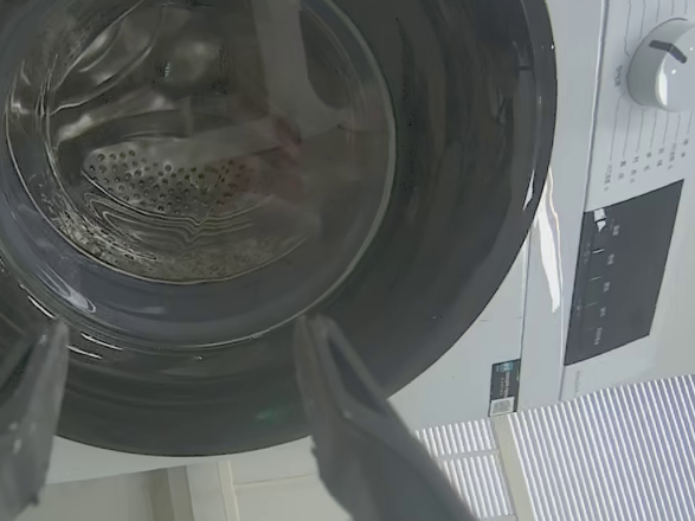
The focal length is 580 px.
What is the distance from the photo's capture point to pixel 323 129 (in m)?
0.448

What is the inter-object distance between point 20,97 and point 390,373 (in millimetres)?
354

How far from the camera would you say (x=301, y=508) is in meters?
1.906

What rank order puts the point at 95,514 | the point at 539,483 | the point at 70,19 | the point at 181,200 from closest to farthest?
the point at 70,19
the point at 181,200
the point at 95,514
the point at 539,483

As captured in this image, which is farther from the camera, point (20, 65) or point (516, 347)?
point (516, 347)

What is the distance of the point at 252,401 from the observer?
49.0cm

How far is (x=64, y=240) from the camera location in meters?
0.466

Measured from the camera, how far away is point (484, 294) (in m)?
0.462

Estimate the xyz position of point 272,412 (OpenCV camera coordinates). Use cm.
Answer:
(-6.2, 13.0, 49.3)

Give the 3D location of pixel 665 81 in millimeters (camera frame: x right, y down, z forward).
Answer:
(202, -116, 448)

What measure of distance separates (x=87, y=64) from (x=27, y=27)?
0.171 ft

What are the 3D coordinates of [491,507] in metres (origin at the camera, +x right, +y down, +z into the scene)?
(0.421, 0.739, 1.852)

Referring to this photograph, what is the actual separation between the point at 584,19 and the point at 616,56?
0.038m

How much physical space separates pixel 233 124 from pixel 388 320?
0.631 feet

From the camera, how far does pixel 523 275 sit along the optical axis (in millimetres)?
521

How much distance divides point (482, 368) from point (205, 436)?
0.255 meters

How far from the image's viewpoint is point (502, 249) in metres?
0.446

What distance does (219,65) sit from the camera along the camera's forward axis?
0.423 meters

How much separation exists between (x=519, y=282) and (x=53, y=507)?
960 millimetres

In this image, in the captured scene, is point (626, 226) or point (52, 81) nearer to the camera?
point (52, 81)

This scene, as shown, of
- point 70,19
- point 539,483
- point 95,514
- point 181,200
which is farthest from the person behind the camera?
point 539,483

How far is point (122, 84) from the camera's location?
0.419 metres

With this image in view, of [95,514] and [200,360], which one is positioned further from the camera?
[95,514]
